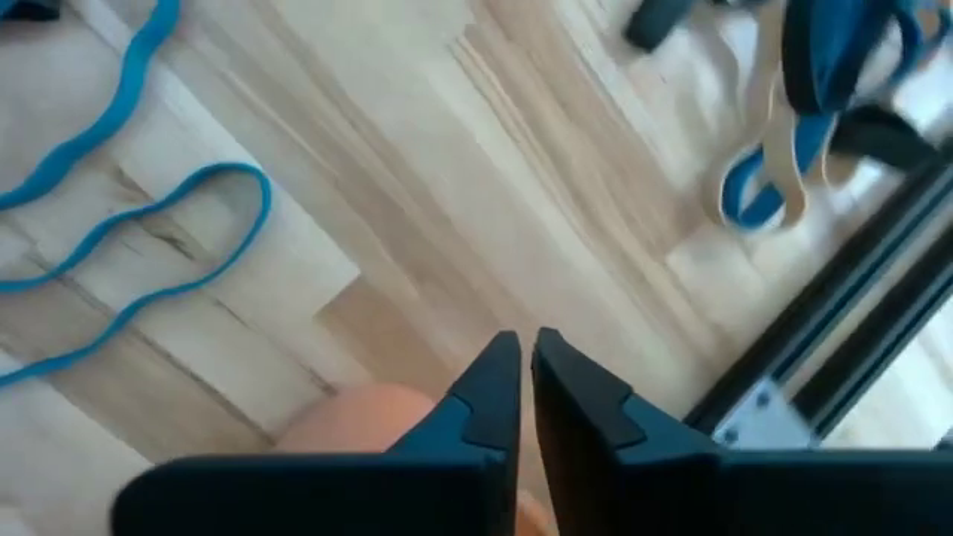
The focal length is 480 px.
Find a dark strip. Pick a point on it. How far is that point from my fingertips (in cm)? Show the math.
Where the fingertips would meet: pixel (533, 351), depth ≈ 10.9 cm
Dark strip: pixel (849, 372), depth ≈ 31.7 cm
Ahead = object depth − fingertip depth = 31.7 − 10.9 = 20.8 cm
Right of the fingertips ≈ 23.0 cm
Down from the fingertips ≈ 5.1 cm
Straight-line distance = √(ahead² + right² + down²) = √(20.8² + 23.0² + 5.1²) = 31.4 cm
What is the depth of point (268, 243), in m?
0.228
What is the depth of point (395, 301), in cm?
24.7
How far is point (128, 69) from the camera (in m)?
0.201
